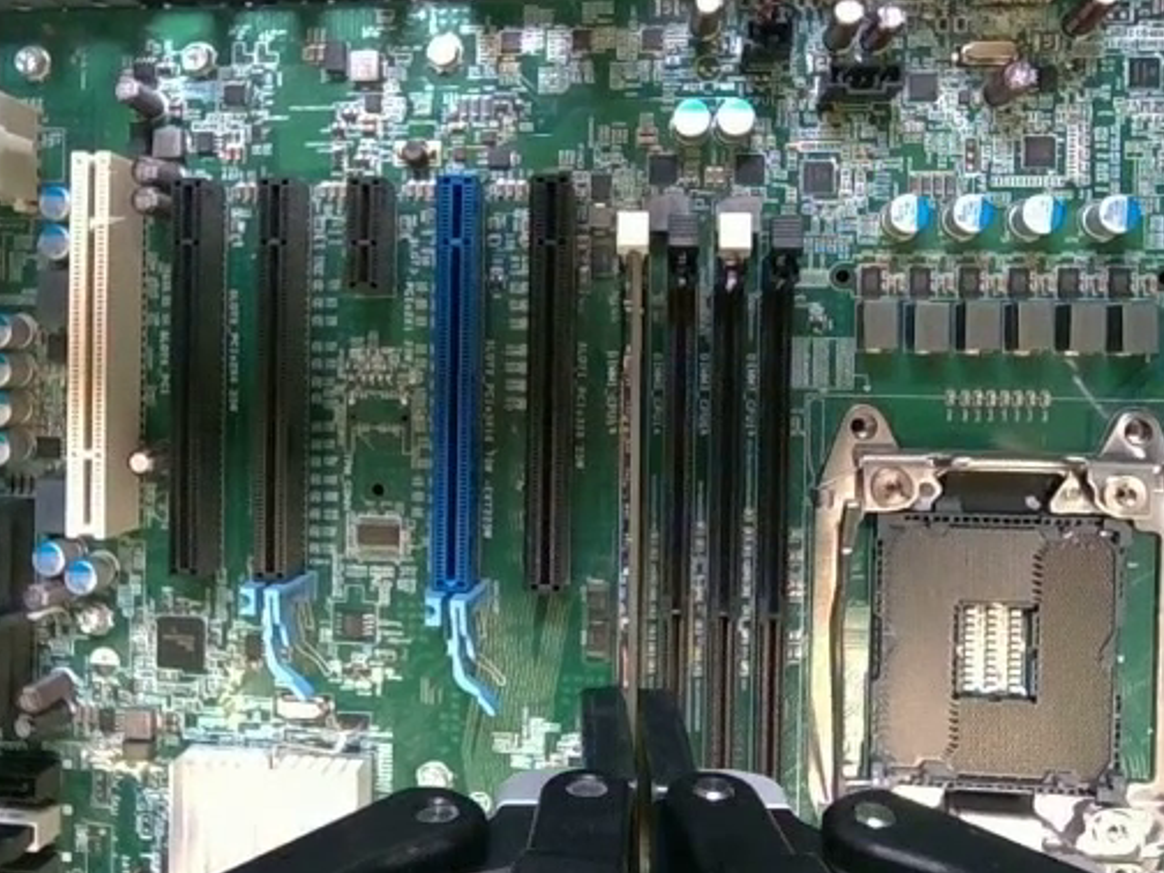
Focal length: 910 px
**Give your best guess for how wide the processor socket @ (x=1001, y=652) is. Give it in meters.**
about 0.049 m

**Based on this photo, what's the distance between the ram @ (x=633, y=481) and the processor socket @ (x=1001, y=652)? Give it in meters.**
about 0.087 m

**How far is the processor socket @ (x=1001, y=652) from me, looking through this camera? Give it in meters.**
about 0.193 m

